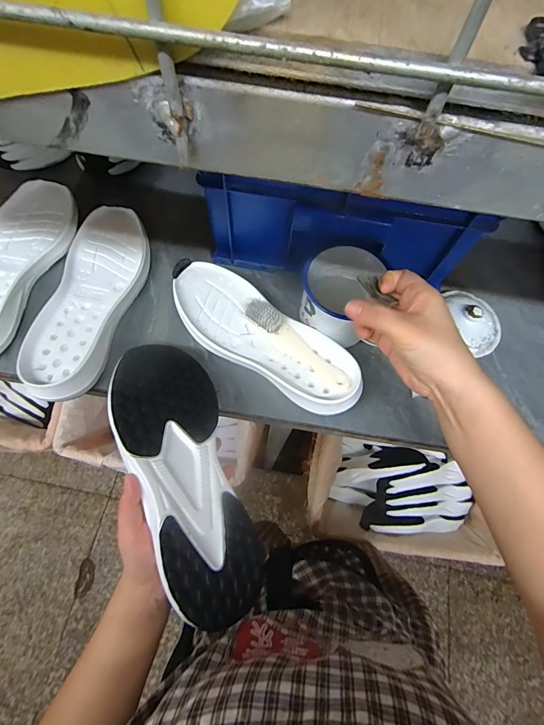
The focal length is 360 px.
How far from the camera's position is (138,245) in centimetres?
51.5

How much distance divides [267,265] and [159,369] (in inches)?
9.10

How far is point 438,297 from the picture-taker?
0.969 feet

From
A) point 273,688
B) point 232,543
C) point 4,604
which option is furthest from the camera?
point 4,604

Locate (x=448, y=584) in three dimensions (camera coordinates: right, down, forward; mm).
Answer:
(620, 781, 1258)

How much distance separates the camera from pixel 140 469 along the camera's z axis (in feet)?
1.10

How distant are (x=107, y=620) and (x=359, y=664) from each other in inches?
9.20

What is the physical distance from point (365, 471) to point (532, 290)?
1.909ft

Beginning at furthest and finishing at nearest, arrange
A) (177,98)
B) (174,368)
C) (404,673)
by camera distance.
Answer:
(174,368) → (404,673) → (177,98)

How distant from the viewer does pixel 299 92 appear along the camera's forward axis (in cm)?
9.3

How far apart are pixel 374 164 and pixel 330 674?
0.29 metres

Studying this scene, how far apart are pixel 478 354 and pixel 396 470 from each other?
51.2cm

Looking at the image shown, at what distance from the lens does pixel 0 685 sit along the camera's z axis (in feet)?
3.74

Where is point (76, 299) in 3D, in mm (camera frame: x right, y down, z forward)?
(-264, -85, 481)

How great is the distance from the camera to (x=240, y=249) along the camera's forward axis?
51.4cm

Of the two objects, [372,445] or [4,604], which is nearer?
[372,445]

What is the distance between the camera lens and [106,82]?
0.312ft

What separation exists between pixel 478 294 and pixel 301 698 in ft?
1.71

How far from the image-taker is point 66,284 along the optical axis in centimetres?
48.6

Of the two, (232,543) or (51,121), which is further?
(232,543)

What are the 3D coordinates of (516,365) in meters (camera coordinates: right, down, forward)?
(0.336, 0.005, 0.491)

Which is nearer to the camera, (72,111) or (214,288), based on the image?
(72,111)

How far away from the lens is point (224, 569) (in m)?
0.32
